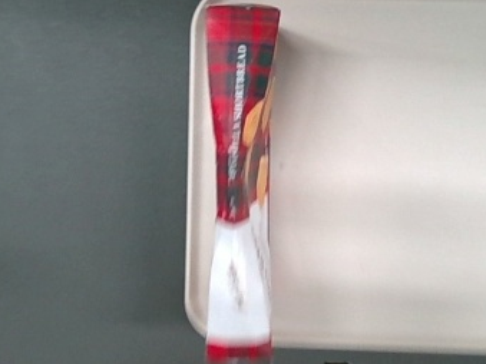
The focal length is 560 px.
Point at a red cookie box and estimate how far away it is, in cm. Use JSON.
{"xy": [240, 169], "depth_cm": 30.4}
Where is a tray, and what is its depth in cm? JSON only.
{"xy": [452, 169], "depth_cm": 39.9}
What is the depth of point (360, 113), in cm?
39.5
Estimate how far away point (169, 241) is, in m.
0.418
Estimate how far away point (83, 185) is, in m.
0.414
